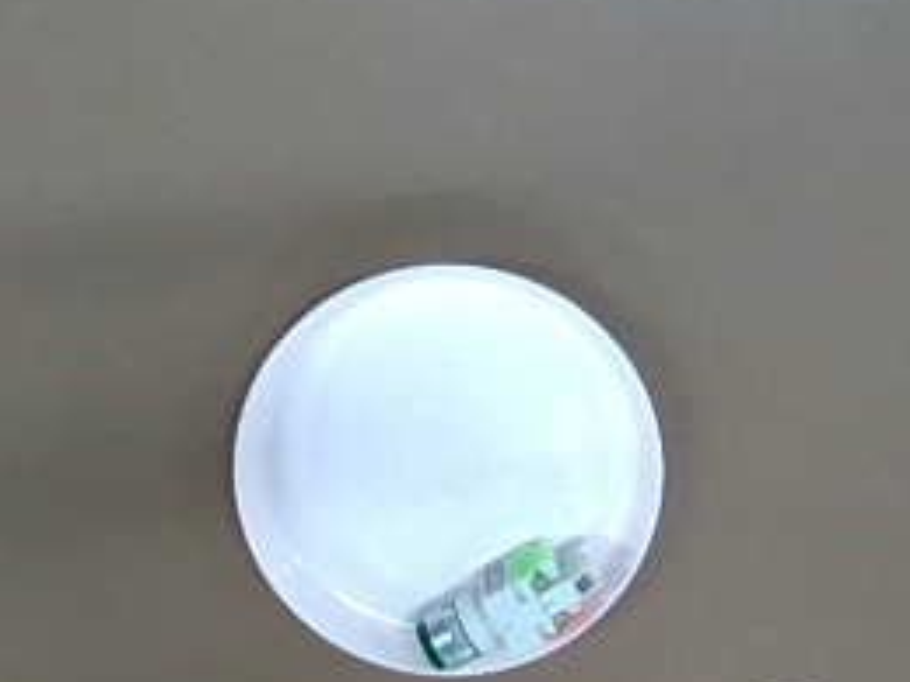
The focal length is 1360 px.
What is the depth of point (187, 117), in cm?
57.9
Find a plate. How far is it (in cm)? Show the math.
Pixel: (446, 417)
Edges: (236, 472), (659, 472)
Apparent size = 659 − 236 = 423 px
Physical size ≈ 18.4 cm
Depth = focal length × physical size / apparent size = 1360 × 18.4 / 423 = 59.2 cm
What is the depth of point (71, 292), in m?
0.591
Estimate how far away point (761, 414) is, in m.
0.594
